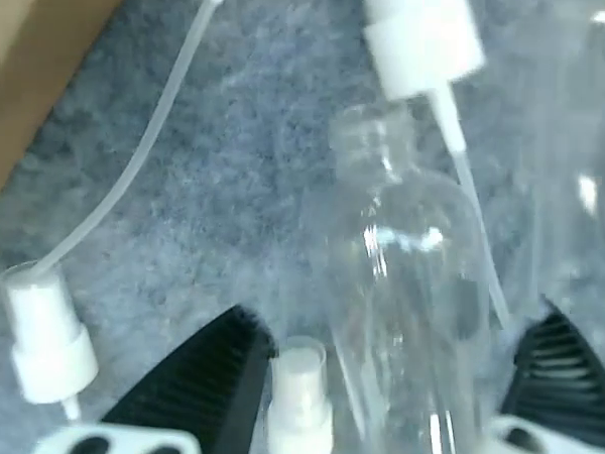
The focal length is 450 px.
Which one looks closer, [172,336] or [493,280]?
[493,280]

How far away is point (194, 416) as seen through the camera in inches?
3.45

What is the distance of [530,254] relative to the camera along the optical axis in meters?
0.139

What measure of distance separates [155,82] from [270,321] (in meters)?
0.084

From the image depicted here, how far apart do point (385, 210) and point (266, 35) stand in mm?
57

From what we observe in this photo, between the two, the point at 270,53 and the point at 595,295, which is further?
the point at 595,295

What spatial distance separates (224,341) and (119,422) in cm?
3.1

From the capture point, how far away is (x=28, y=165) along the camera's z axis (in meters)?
0.137

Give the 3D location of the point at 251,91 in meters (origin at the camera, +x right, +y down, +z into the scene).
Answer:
(-0.014, -0.037, 0.125)

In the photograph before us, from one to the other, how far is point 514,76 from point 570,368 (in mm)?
73

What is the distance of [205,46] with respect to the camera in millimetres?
121

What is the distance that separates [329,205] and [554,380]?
0.241 ft

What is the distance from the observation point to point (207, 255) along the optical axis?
147 millimetres

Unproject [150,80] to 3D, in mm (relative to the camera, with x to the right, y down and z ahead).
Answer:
(-42, -40, 125)

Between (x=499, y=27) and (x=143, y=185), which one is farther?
(x=143, y=185)

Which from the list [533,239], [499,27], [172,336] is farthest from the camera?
[172,336]

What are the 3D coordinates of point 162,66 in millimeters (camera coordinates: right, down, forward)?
(-38, -43, 123)

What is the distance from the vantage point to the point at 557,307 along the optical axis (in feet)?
0.479

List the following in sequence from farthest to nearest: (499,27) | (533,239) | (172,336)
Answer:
(172,336) > (533,239) > (499,27)

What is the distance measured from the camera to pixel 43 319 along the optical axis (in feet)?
0.469

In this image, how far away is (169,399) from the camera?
0.295 ft

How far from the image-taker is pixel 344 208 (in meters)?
0.134

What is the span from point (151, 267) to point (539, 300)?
0.125 metres
